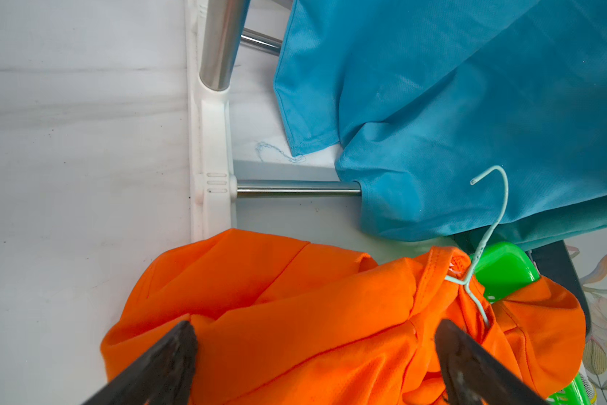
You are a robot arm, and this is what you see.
Question: A person stands in front of the camera, facing it. Which of their hands, right or left, is nearer to the green tray at pixel (501, 270)?
Answer: left

Question: If you swept your gaze across the photo from one side edge to the other, which edge, left or right, should you start from to reach the green tray at pixel (501, 270) as early as possible?
Answer: right

